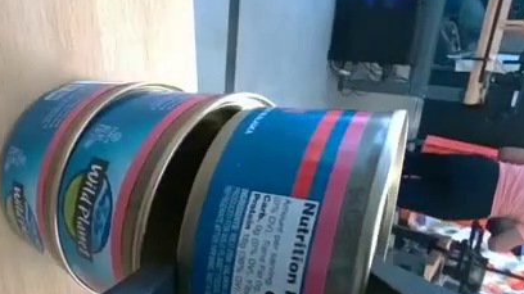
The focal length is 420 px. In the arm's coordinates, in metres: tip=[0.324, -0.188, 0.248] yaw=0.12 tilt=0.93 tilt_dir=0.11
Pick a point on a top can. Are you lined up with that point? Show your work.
Top can: pixel (294, 250)
Spot straight below the gripper: (39, 186)
Gap right in the picture ≈ -0.009 m (as if seen from straight overhead; perspective puts the point's pixel right of the landing spot)
Gap up in the picture ≈ 0.013 m (as if seen from straight overhead; perspective puts the point's pixel below the landing spot)
Picture right, in the arm's axes = (cos(yaw), sin(yaw)) = (cos(0.12), sin(0.12)) = (0.993, 0.120)
Picture up, in the arm's axes = (-sin(yaw), cos(yaw)) = (-0.120, 0.993)
Move = gap right * picture right + gap up * picture up = -0.009 * (0.993, 0.120) + 0.013 * (-0.120, 0.993) = (-0.010, 0.012) m
Target = tip + move = (0.324, -0.188) + (-0.010, 0.012) = (0.314, -0.176) m
Distance to move = sqrt((-0.010)^2 + 0.012^2) = 0.016 m
Lined up (within 0.02 m)? 0.016 < 0.02, so yes
